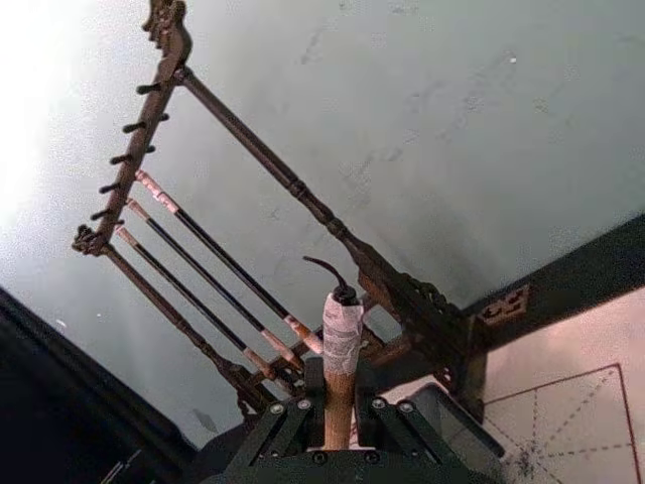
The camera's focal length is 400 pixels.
what depth is the point at 537,217 at
I need it in m.
Approx. 0.344 m.

need distance the point at 165,290 to the point at 339,125
I need it in m.
Approx. 0.453 m.

Distance of the point at 537,217 relative to the point at 358,380 in m?
Approx. 0.266 m.

Which of the point at 576,70 and the point at 339,125 is at the front, depth-wise?
The point at 576,70.

